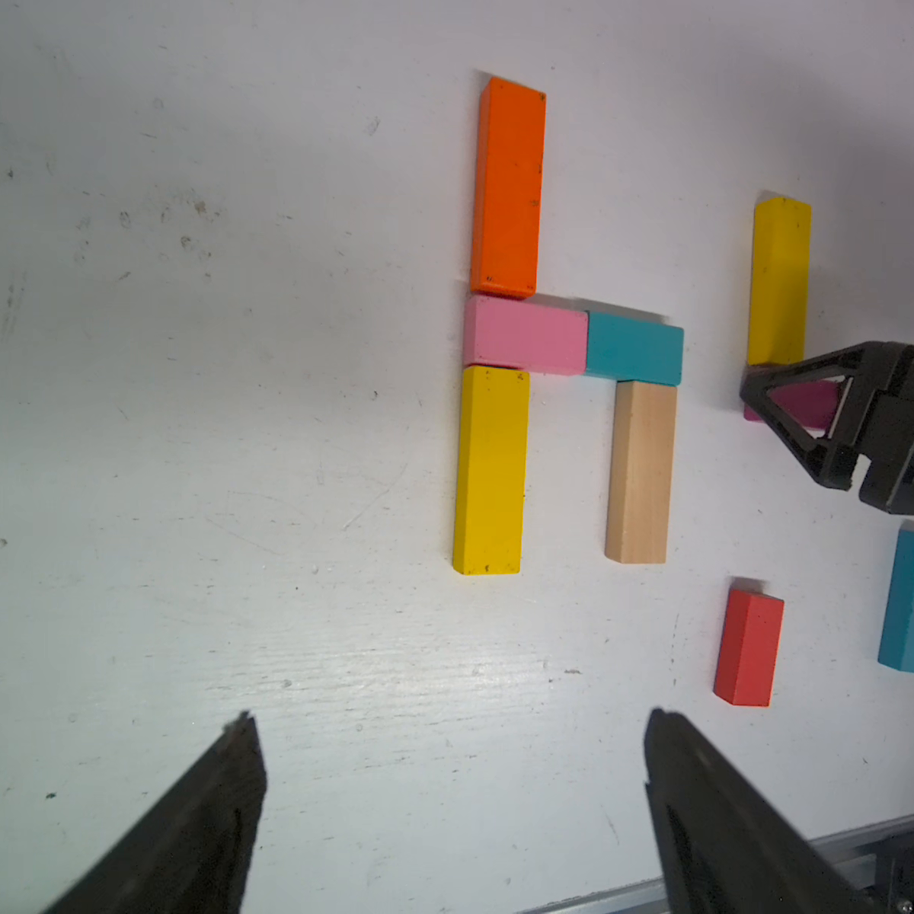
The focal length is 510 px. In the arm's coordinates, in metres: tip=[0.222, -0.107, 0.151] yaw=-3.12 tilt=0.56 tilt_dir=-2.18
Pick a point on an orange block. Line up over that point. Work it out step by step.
Orange block: pixel (514, 106)
Spot straight below the gripper: (355, 565)
Offset right in the image: about 0.072 m
Offset up in the image: about 0.193 m
Image right, in the arm's axes = (cos(yaw), sin(yaw)) = (cos(-3.12), sin(-3.12)) = (-1.000, -0.022)
Image up, in the arm's axes = (-sin(yaw), cos(yaw)) = (0.022, -1.000)
Move = offset right * image right + offset up * image up = 0.072 * (-1.000, -0.022) + 0.193 * (0.022, -1.000) = (-0.068, -0.195) m
Goal = tip + move = (0.222, -0.107) + (-0.068, -0.195) = (0.154, -0.302) m
Length of the move = sqrt((-0.068)^2 + (-0.195)^2) = 0.207 m
Lined up before moving (within 0.02 m)? 0.207 >= 0.02, so no
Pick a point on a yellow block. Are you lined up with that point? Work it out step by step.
Yellow block: pixel (494, 388)
Spot straight below the gripper: (355, 565)
Offset right in the image: about 0.062 m
Offset up in the image: about 0.073 m
Image right, in the arm's axes = (cos(yaw), sin(yaw)) = (cos(-3.12), sin(-3.12)) = (-1.000, -0.022)
Image up, in the arm's axes = (-sin(yaw), cos(yaw)) = (0.022, -1.000)
Move = offset right * image right + offset up * image up = 0.062 * (-1.000, -0.022) + 0.073 * (0.022, -1.000) = (-0.060, -0.074) m
Goal = tip + move = (0.222, -0.107) + (-0.060, -0.074) = (0.162, -0.181) m
Length of the move = sqrt((-0.060)^2 + (-0.074)^2) = 0.095 m
Lined up (within 0.02 m)? 0.095 >= 0.02, so no
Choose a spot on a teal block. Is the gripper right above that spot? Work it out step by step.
Teal block: pixel (636, 350)
Spot straight below the gripper: (355, 565)
Offset right in the image: about 0.139 m
Offset up in the image: about 0.092 m
Image right, in the arm's axes = (cos(yaw), sin(yaw)) = (cos(-3.12), sin(-3.12)) = (-1.000, -0.022)
Image up, in the arm's axes = (-sin(yaw), cos(yaw)) = (0.022, -1.000)
Move = offset right * image right + offset up * image up = 0.139 * (-1.000, -0.022) + 0.092 * (0.022, -1.000) = (-0.137, -0.095) m
Goal = tip + move = (0.222, -0.107) + (-0.137, -0.095) = (0.085, -0.202) m
Length of the move = sqrt((-0.137)^2 + (-0.095)^2) = 0.167 m
Lined up (within 0.02 m)? 0.167 >= 0.02, so no
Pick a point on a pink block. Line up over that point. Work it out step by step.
Pink block: pixel (519, 334)
Spot straight below the gripper: (355, 565)
Offset right in the image: about 0.074 m
Offset up in the image: about 0.096 m
Image right, in the arm's axes = (cos(yaw), sin(yaw)) = (cos(-3.12), sin(-3.12)) = (-1.000, -0.022)
Image up, in the arm's axes = (-sin(yaw), cos(yaw)) = (0.022, -1.000)
Move = offset right * image right + offset up * image up = 0.074 * (-1.000, -0.022) + 0.096 * (0.022, -1.000) = (-0.072, -0.098) m
Goal = tip + move = (0.222, -0.107) + (-0.072, -0.098) = (0.150, -0.205) m
Length of the move = sqrt((-0.072)^2 + (-0.098)^2) = 0.122 m
Lined up before moving (within 0.02 m)? 0.122 >= 0.02, so no
